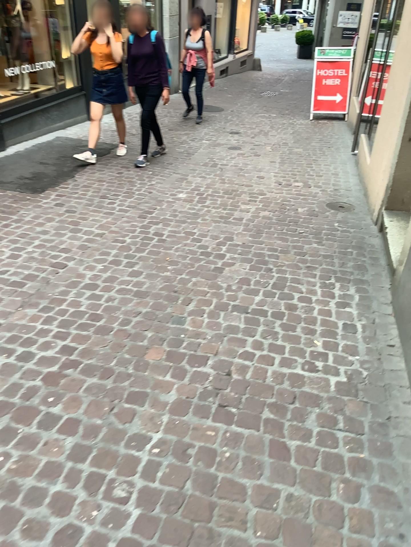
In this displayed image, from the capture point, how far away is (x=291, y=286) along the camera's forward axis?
2.93 meters

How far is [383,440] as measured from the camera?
1842 millimetres

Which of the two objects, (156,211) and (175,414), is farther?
(156,211)

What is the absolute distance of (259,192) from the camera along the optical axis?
4.58 metres

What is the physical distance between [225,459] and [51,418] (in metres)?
0.74

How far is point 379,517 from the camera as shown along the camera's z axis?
1553 millimetres

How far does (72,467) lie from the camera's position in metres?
1.69

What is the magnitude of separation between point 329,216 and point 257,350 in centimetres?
211

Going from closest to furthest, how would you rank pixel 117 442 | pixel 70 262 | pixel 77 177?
pixel 117 442
pixel 70 262
pixel 77 177

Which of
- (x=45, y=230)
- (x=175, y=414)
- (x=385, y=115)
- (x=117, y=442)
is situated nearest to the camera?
(x=117, y=442)

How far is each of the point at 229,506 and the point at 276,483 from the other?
20 centimetres

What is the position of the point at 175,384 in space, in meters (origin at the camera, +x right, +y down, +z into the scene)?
(-0.14, 0.54, 2.12)

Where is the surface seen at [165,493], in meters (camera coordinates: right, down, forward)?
(-0.14, 0.80, 1.61)

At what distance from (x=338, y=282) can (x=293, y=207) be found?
1.43 metres

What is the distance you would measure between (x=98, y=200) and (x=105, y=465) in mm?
2901

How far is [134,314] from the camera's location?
8.59 feet

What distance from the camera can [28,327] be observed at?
8.13 ft

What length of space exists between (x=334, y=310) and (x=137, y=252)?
4.76 ft

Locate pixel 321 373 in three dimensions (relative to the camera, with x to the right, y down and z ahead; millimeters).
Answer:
(561, 513, 2197)

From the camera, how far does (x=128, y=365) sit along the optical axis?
2229 mm

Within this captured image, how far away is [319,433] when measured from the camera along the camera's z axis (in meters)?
1.87

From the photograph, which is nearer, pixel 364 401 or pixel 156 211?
pixel 364 401

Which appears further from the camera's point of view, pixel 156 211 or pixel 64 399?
pixel 156 211
